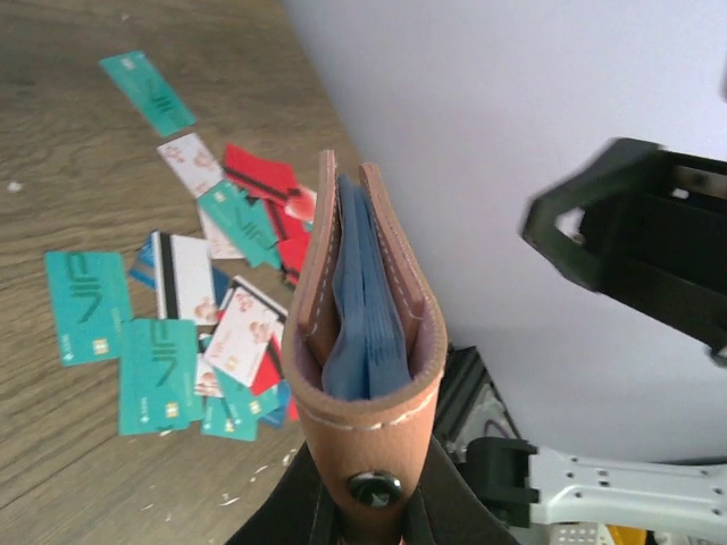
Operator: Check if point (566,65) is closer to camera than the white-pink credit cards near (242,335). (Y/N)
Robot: N
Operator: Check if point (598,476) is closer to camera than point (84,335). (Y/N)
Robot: N
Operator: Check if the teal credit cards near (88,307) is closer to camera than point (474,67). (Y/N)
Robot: Y
